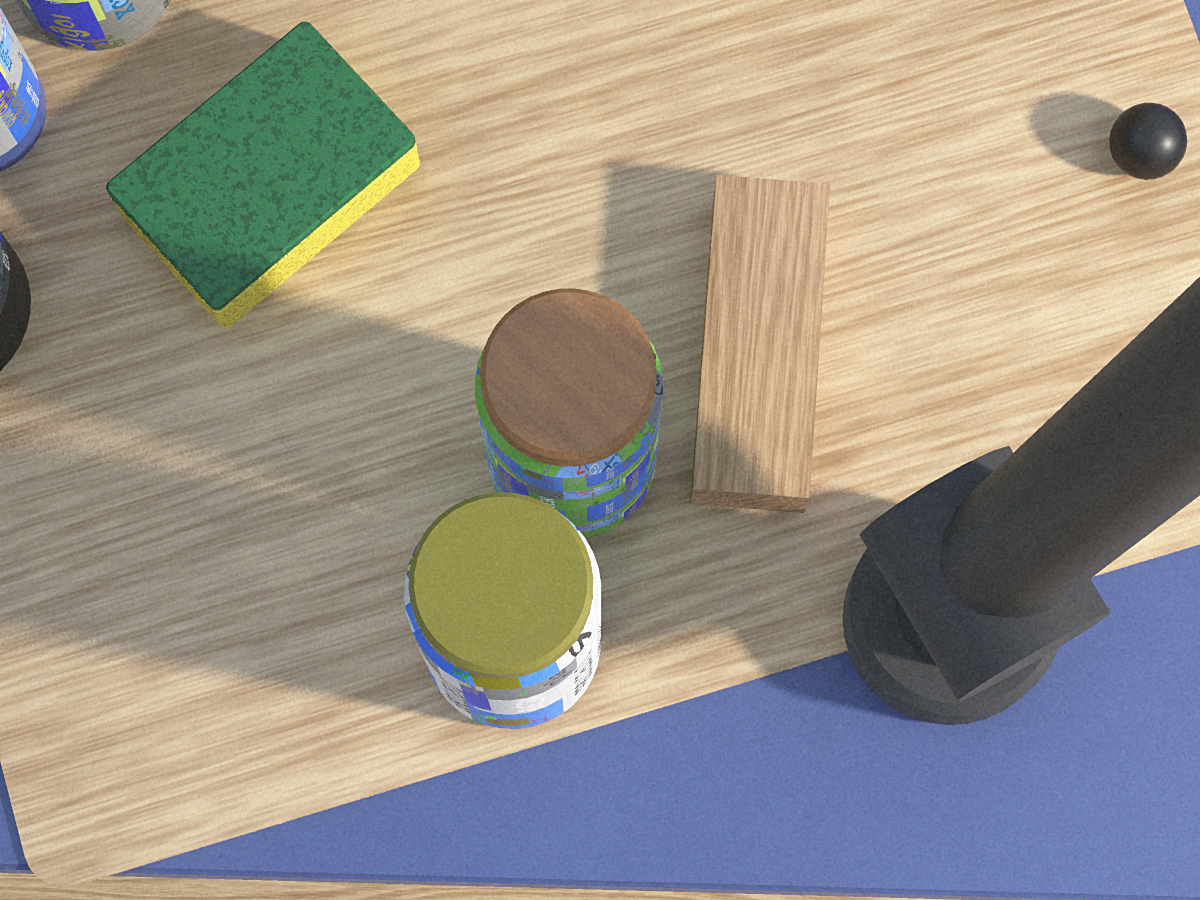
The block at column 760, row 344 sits 103.7 cm from the camera.
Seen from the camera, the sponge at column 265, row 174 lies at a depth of 104.8 cm.
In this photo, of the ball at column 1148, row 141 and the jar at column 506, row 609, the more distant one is the ball.
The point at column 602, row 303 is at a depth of 92.8 cm.
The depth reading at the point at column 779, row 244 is 104.6 cm.
